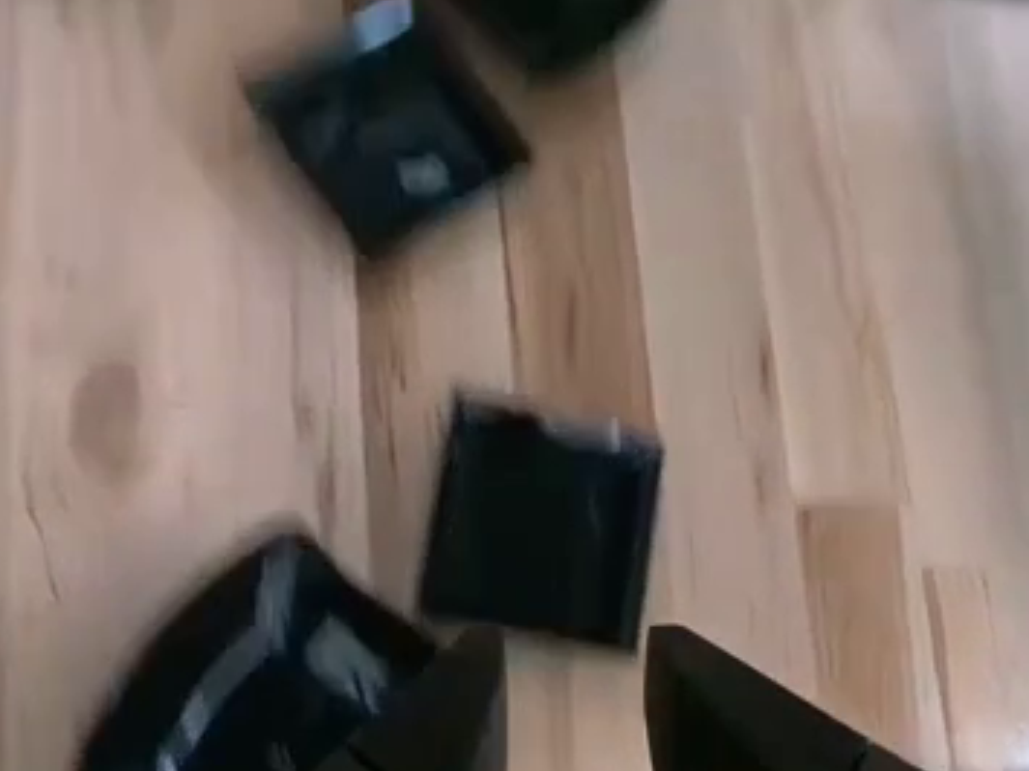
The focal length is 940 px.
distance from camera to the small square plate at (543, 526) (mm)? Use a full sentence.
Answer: From where the picture was taken, the small square plate at (543, 526) is about 253 mm away.
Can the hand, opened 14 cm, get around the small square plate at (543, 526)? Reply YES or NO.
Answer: YES
